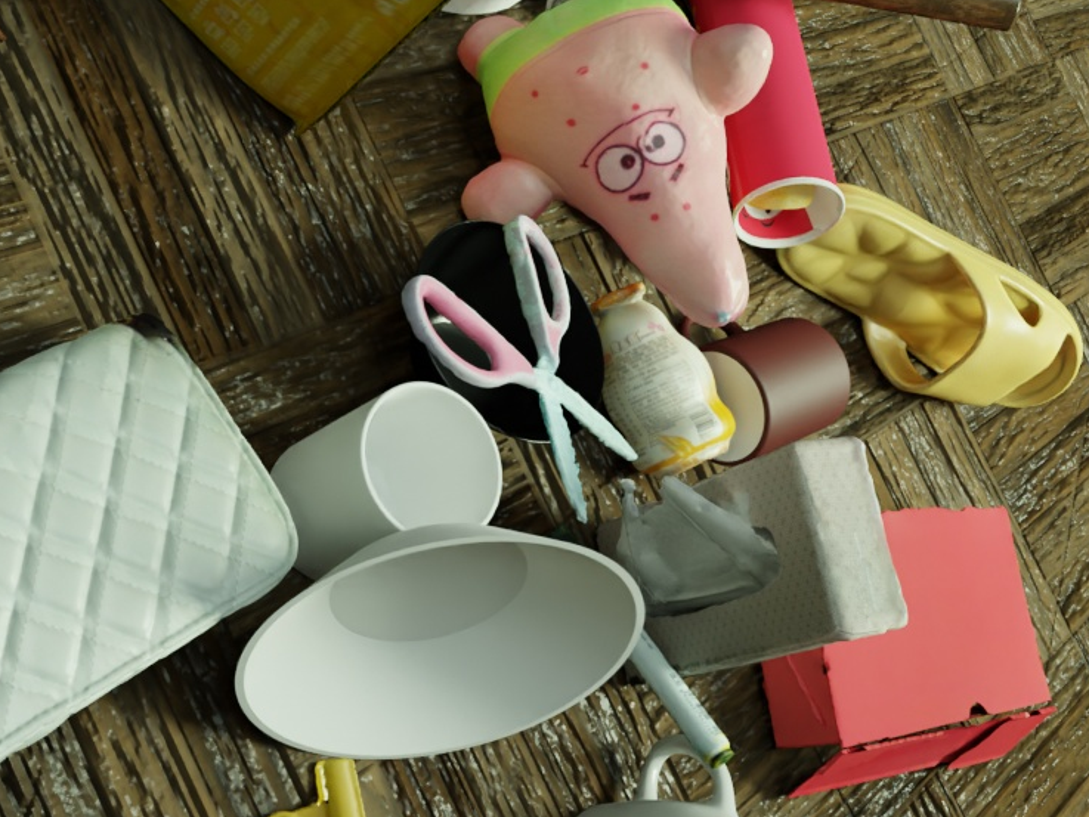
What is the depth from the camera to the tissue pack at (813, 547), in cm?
67.1
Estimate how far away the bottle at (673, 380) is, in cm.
77.1
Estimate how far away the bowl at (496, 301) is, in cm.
70.9
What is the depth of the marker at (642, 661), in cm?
68.5
